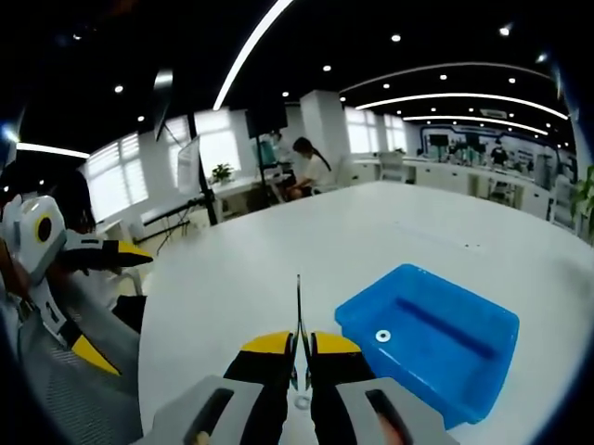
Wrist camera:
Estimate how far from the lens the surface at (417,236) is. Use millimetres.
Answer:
I'd estimate 374 millimetres.
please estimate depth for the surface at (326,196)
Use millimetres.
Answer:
838 millimetres from the camera.
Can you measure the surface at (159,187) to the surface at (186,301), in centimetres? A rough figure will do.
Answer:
Just about 463 centimetres.
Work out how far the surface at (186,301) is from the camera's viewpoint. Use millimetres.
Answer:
Estimated at 282 millimetres.
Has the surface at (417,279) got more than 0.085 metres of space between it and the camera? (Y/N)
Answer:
Y
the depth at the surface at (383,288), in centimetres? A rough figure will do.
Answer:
Roughly 20 centimetres.
